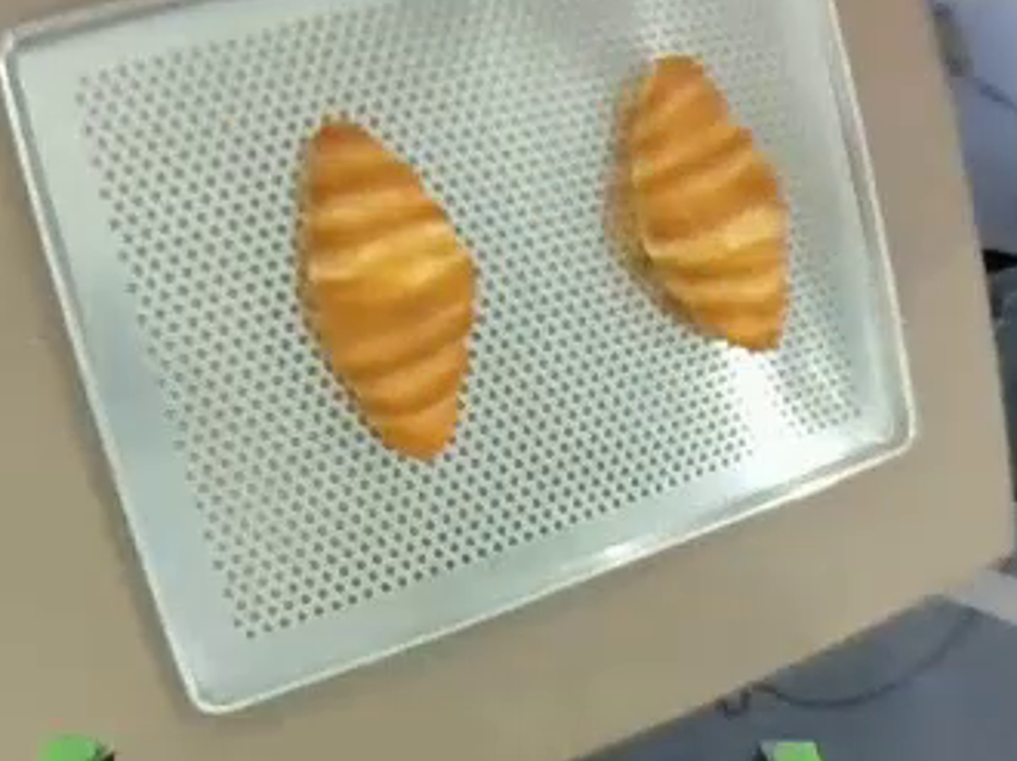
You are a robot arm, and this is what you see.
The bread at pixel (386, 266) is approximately 71 mm in width.
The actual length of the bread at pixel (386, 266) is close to 123 mm.
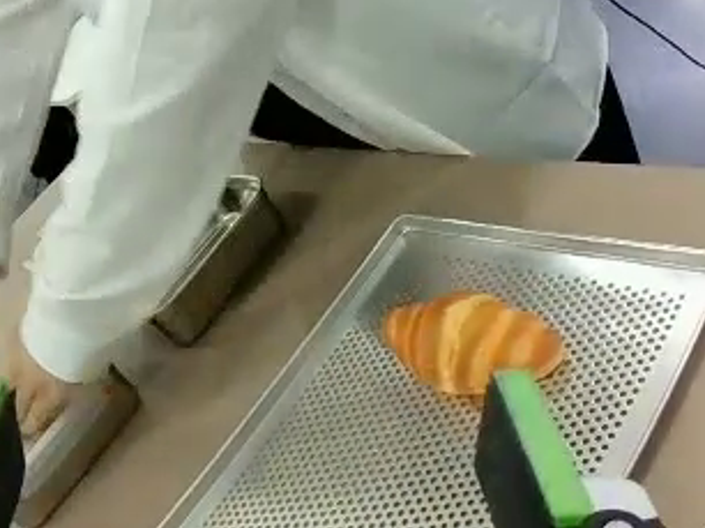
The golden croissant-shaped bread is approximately 65 mm in width.
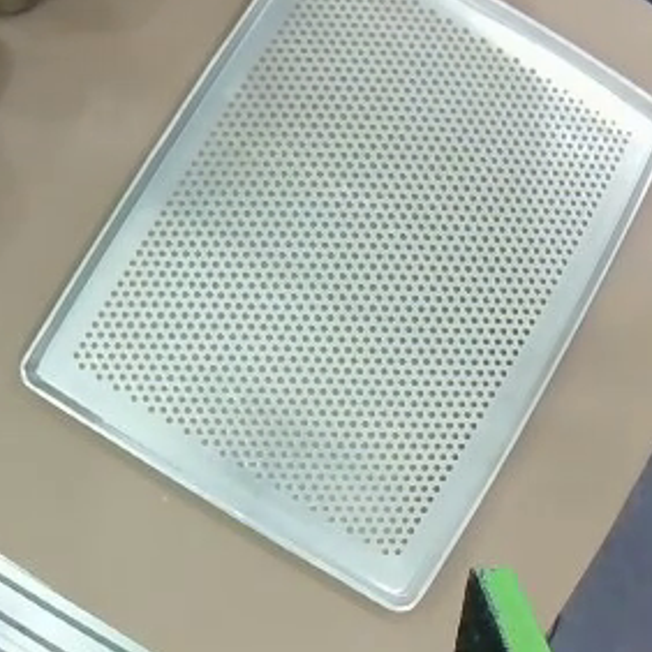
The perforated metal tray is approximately 309 mm in width.
